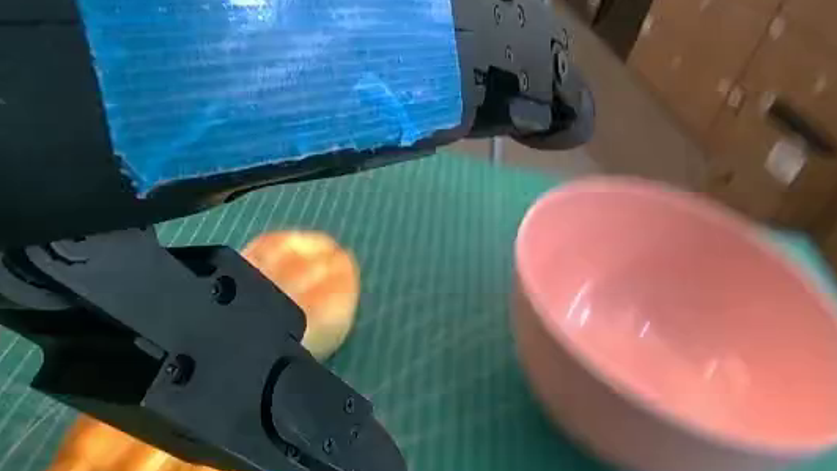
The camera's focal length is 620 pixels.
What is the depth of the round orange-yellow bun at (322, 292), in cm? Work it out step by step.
Actual size ≈ 6.6 cm
Edges: (282, 231), (349, 331)
Apparent size = sqrt((349 - 282)^2 + (331 - 231)^2) = 120 px
Distance = focal length * actual size / apparent size = 620 * 6.6 / 120 = 34.1 cm
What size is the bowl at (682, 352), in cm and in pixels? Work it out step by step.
Actual size ≈ 17.1 cm
Edges: (534, 204), (795, 460)
Apparent size = sqrt((795 - 534)^2 + (460 - 204)^2) = 366 px
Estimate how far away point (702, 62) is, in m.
2.272
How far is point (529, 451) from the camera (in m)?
0.328
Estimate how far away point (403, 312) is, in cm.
37.8
